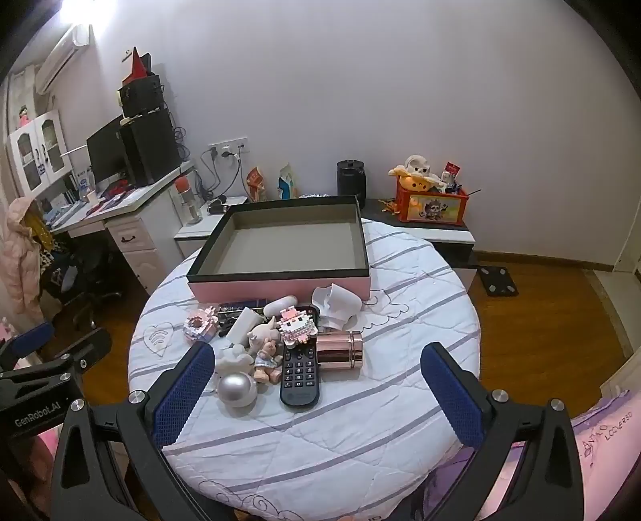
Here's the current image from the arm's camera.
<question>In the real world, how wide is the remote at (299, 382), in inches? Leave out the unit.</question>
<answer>1.6</answer>
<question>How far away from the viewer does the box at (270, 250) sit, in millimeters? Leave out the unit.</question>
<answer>469</answer>
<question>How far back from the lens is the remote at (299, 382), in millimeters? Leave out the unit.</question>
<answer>263</answer>
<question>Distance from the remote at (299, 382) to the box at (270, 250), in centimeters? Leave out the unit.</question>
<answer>27.5</answer>
